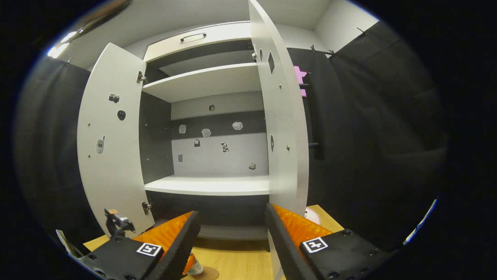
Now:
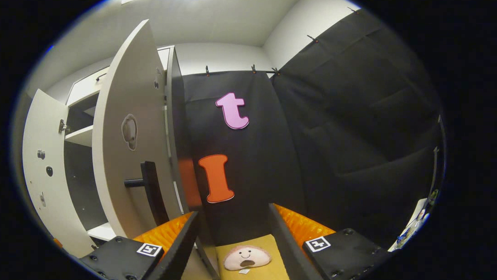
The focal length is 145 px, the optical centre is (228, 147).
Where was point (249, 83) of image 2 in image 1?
[311, 60]
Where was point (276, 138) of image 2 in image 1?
[336, 112]
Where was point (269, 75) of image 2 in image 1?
[327, 56]
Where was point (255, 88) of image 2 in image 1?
[316, 66]
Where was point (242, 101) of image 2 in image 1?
[306, 74]
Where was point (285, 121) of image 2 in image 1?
[344, 98]
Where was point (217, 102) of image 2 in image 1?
hidden
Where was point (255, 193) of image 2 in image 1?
[315, 159]
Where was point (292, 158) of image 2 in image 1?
[348, 132]
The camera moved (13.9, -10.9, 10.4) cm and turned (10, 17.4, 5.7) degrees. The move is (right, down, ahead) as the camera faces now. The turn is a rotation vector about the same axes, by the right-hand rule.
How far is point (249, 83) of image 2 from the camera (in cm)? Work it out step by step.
Same point in image 1: (311, 60)
Lens distortion: too large to triangulate
Depth ~ 91.3 cm
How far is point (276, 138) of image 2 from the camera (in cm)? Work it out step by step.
Same point in image 1: (336, 112)
Lens distortion: too large to triangulate
Depth ~ 84.4 cm
